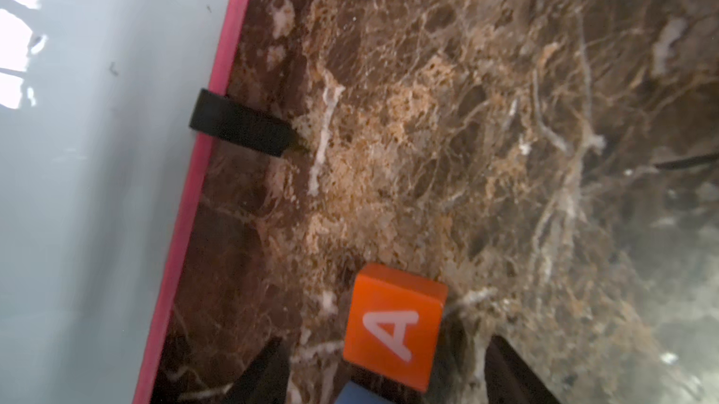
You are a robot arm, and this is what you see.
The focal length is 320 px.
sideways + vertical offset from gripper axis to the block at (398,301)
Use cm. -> 0.4 cm right, 0.7 cm up
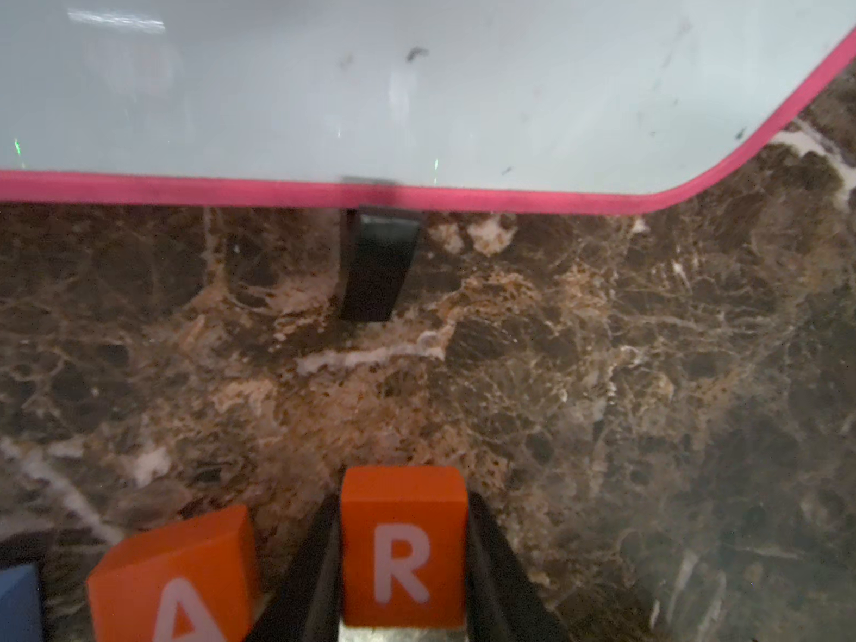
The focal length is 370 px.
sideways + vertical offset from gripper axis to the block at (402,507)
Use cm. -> 0.0 cm left, 1.2 cm up
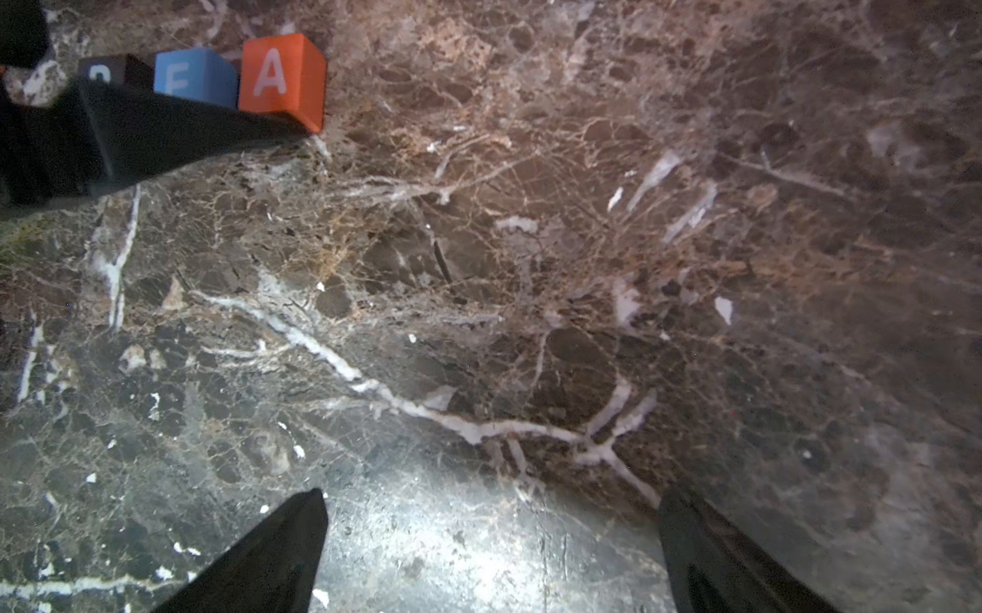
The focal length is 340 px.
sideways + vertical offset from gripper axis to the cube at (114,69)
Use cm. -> 17.1 cm left, 11.2 cm up
